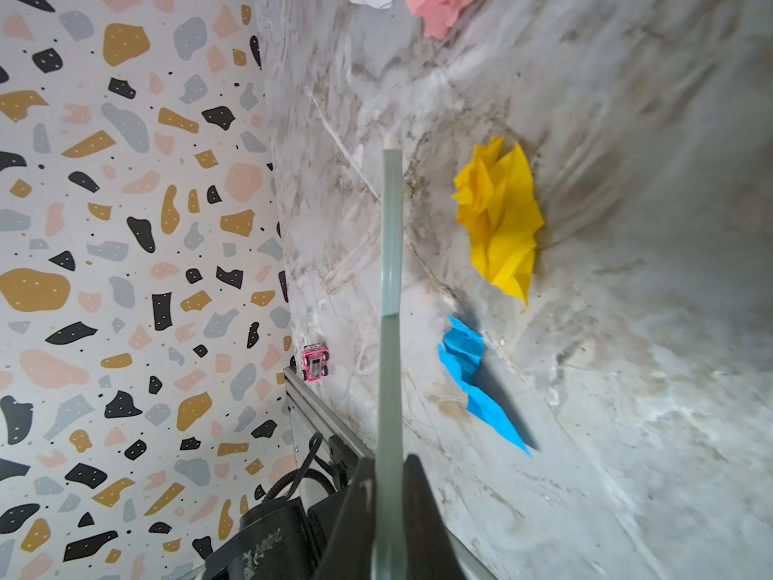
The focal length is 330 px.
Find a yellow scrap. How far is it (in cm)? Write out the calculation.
Pixel: (499, 221)
Endpoints: (479, 145), (523, 302)
Span in the image = √((523 - 479)² + (302 - 145)²) = 163 px
Actual span ≈ 8.0 cm
Distance = focal length × actual span / span in the image = 330 × 8.0 / 163 = 16.2 cm
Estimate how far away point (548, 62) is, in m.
0.14
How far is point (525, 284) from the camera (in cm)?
16.4
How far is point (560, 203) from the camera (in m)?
0.15
